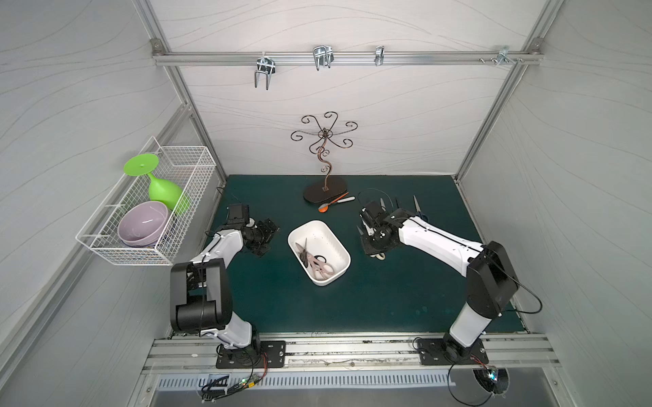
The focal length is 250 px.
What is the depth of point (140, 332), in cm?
72.4
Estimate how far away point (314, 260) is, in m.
0.939
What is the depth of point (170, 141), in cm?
82.8
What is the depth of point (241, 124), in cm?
104.2
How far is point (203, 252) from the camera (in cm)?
53.2
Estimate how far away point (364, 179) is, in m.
1.230
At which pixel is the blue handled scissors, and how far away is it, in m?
(418, 208), 1.115 m
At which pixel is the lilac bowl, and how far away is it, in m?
(142, 223), 0.628 m
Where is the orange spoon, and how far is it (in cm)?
(323, 208), 110.8 cm
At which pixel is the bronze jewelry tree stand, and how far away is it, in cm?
(328, 190), 116.5 cm
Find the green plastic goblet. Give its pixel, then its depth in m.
(169, 193), 0.642 m
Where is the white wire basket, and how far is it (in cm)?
(146, 215), 62.4 cm
